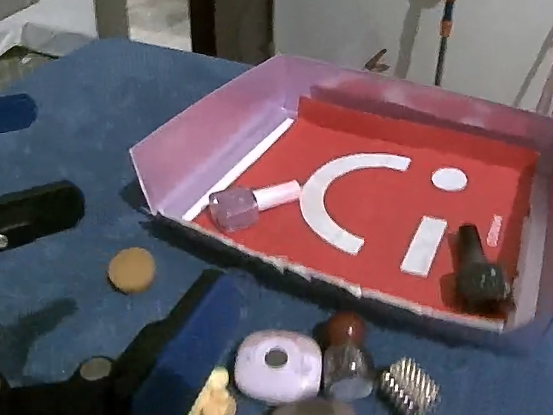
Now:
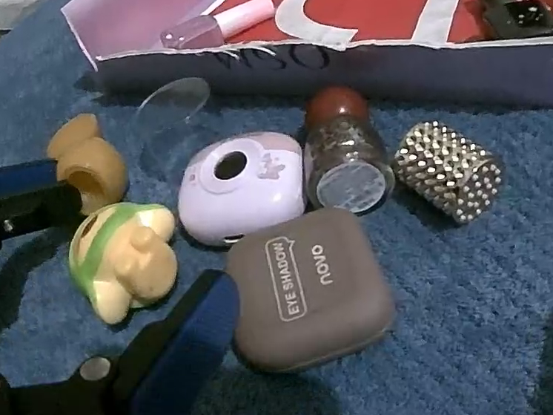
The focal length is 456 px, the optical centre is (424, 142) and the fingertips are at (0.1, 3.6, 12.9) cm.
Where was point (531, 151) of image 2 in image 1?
[464, 380]
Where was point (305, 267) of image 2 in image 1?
out of view
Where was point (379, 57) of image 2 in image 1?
[381, 304]
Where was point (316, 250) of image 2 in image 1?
out of view
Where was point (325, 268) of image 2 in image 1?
out of view
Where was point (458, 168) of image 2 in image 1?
[417, 396]
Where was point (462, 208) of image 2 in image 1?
out of view
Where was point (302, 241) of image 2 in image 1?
out of view
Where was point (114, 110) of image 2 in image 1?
[163, 248]
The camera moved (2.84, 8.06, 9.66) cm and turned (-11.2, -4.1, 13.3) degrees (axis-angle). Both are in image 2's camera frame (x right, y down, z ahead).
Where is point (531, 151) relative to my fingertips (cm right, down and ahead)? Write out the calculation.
Same point in image 1: (464, 380)
Lens distortion: too large to triangulate
Depth by eye: about 17.7 cm
Right of the camera: about 4.3 cm
Down from the camera: about 0.4 cm
Offset = (right, down, depth) - fingertips = (4.3, 0.4, 17.7) - (0.1, 3.6, 12.9) = (4.2, -3.2, 4.8) cm
Is that point where the fingertips would close? no
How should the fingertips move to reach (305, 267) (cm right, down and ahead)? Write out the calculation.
Same point in image 1: out of view, so can't triangulate
Depth by eye: about 12.7 cm
Right of the camera: about -3.5 cm
Down from the camera: about 3.7 cm
Offset = (right, down, depth) - fingertips = (-3.5, 3.7, 12.7) - (0.1, 3.6, 12.9) = (-3.6, 0.1, -0.2) cm
Is that point where the fingertips would close? maybe
